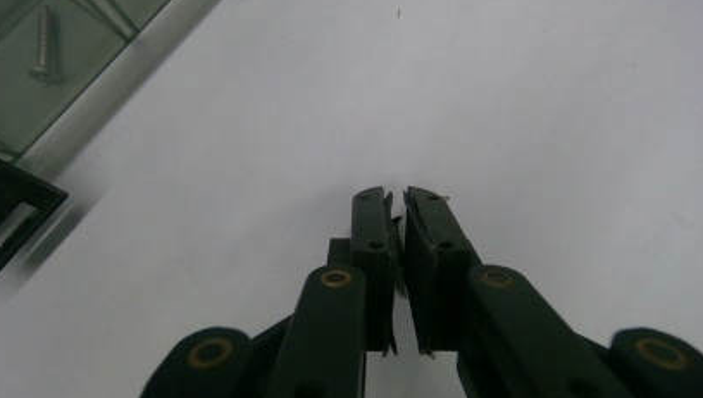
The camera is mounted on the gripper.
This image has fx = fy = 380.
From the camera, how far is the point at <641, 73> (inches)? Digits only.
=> 4.9
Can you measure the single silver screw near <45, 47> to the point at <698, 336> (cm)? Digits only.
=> 20.7
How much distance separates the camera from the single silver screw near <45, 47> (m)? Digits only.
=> 0.099
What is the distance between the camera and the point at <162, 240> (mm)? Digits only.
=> 108
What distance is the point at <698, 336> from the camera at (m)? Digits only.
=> 0.114
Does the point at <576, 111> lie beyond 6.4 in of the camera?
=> No.
